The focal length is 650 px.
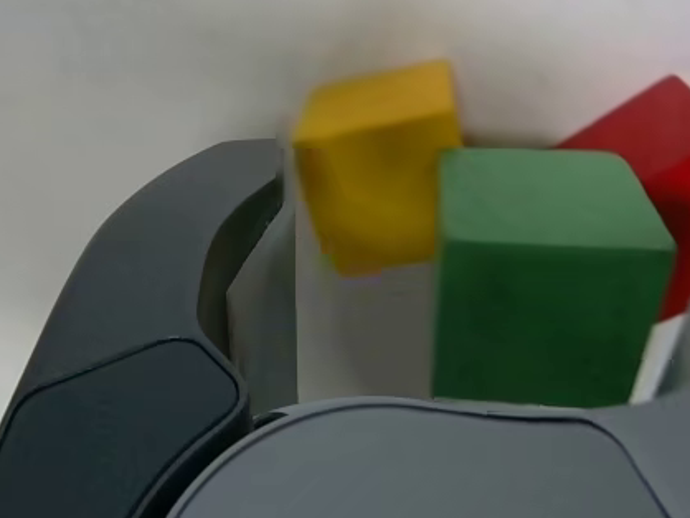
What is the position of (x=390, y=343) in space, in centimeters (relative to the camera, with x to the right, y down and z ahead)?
(1.6, 3.0, 23.6)

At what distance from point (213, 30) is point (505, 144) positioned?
0.293ft

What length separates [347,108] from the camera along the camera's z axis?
16.2 cm

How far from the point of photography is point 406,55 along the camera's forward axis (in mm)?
176

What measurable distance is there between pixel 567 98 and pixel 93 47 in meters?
0.135

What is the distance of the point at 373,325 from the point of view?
0.763 ft

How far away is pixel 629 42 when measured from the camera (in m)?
0.170

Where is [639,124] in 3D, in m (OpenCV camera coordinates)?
(0.073, -0.034, 0.169)

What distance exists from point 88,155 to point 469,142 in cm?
12.0

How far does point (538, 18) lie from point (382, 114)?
0.170 feet

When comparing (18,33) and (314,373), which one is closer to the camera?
(18,33)

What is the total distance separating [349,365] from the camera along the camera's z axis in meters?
0.246

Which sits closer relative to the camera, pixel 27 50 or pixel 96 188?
pixel 27 50

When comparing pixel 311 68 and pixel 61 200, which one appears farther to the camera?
pixel 61 200

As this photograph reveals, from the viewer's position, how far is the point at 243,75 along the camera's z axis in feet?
0.600

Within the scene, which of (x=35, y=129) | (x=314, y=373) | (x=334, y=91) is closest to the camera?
(x=334, y=91)

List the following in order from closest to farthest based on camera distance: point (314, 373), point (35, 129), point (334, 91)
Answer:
point (334, 91)
point (35, 129)
point (314, 373)

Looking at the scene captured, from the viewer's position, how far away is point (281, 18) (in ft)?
0.566

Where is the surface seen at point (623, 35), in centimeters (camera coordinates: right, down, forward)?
(7.0, -5.7, 16.9)

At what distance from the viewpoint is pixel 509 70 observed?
17.7 centimetres

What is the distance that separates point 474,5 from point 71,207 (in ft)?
0.474

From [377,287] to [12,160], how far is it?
5.16 inches

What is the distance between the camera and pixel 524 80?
0.178 meters
